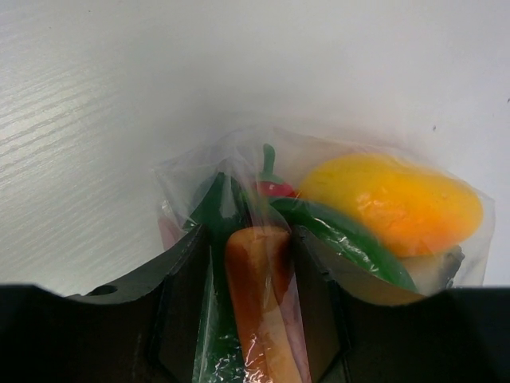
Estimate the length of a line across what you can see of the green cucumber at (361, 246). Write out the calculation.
True span ~ 8.0 cm
Edges: (279, 197), (411, 276)
Span in pixels = sqrt((411 - 279)**2 + (276 - 197)**2) = 154 px
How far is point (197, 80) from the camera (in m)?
0.169
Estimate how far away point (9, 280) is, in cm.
15.1
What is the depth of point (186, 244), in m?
0.115
